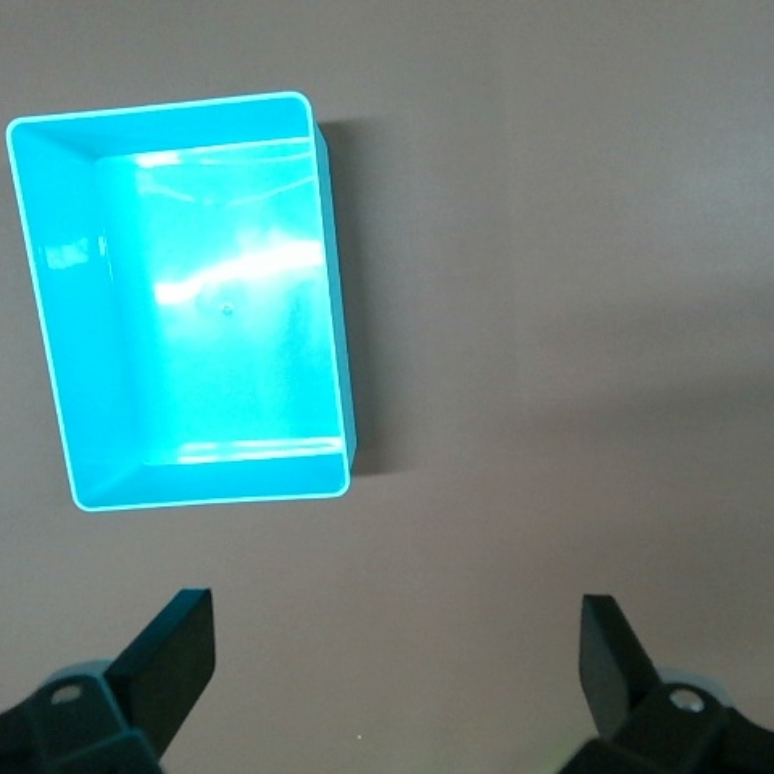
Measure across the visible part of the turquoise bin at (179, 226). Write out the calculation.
Actual size ≈ 32.4 cm
Edges: (163, 105), (202, 501)
Size in pixels = √((202 − 163)² + (501 − 105)²) = 398 px
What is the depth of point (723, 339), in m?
0.59
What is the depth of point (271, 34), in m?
0.55
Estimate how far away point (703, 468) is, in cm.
61.1
